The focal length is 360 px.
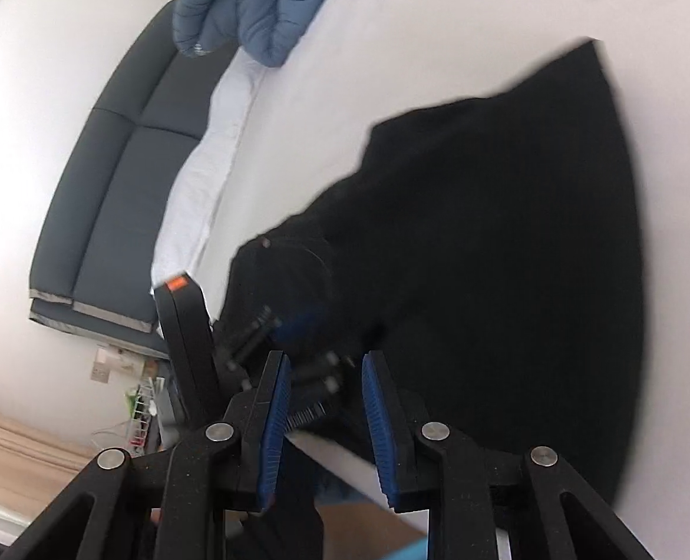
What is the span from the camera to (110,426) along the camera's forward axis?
1.49 m

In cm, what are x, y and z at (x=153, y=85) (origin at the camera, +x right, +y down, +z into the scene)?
(-91.7, -94.4, 139.2)

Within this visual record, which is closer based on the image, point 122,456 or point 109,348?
point 122,456

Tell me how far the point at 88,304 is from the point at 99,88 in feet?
3.66

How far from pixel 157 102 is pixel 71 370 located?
1390mm

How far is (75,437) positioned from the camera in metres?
1.40

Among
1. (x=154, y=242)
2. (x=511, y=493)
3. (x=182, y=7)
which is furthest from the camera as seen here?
(x=154, y=242)

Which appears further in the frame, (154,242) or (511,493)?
(154,242)

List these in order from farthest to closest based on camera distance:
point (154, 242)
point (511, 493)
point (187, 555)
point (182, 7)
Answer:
point (154, 242), point (182, 7), point (511, 493), point (187, 555)

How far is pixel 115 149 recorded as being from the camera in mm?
1342

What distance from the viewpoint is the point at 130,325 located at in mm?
1450

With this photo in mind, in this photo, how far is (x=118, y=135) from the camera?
134.2cm

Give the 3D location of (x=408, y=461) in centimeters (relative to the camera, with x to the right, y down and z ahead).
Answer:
(1.3, 3.7, 6.6)

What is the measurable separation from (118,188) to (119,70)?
0.62m

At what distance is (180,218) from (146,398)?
0.92m

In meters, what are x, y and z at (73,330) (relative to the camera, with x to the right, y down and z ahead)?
(-1.293, 0.246, 1.375)

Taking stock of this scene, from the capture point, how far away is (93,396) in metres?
1.46

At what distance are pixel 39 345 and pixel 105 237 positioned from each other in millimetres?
700

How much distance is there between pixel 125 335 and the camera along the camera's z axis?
1.46 m

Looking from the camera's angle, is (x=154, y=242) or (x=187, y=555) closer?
(x=187, y=555)

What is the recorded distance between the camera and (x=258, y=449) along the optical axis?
7.4 centimetres

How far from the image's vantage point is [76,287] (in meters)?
1.34

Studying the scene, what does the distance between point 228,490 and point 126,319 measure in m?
1.68
